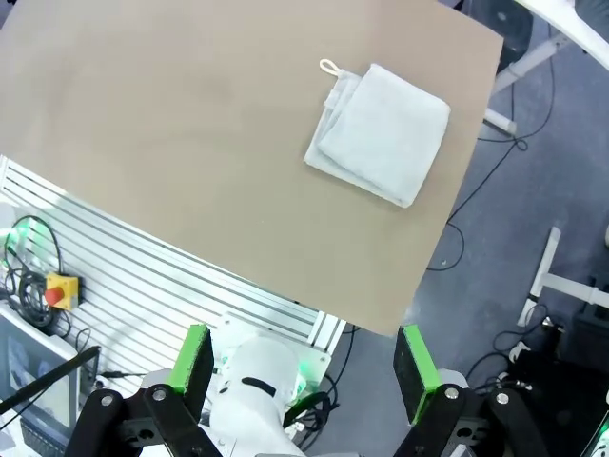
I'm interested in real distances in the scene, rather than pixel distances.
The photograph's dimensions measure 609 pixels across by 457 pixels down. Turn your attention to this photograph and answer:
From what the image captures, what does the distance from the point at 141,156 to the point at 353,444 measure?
1.592 metres

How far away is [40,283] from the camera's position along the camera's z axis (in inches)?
26.46

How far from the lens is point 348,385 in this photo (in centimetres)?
146.1

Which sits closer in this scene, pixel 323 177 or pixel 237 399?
pixel 237 399

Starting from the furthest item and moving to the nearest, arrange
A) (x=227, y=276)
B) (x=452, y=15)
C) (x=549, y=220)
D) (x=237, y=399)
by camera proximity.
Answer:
(x=549, y=220)
(x=227, y=276)
(x=452, y=15)
(x=237, y=399)

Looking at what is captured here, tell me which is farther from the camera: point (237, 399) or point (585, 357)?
point (585, 357)

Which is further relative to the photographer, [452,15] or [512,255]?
[512,255]

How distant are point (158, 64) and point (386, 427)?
66.73 inches

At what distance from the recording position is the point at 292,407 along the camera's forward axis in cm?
61.2

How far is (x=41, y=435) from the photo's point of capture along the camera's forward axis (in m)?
0.685

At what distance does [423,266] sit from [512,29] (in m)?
1.030

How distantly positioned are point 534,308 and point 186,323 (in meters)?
1.546

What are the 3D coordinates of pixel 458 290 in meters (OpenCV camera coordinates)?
(0.670, 0.242, 1.420)

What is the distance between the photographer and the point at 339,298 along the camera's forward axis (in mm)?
545

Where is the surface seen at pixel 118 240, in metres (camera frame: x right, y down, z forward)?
(-0.421, 0.010, 0.694)

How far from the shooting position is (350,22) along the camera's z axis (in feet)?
1.683

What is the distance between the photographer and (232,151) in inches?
21.06

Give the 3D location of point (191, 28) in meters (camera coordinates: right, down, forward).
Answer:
(-0.209, -0.376, 0.521)

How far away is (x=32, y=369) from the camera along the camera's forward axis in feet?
2.181

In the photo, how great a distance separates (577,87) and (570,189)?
58.5 centimetres

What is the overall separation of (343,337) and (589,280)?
1357 millimetres

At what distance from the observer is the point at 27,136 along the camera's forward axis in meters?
0.548

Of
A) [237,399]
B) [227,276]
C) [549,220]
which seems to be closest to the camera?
[237,399]
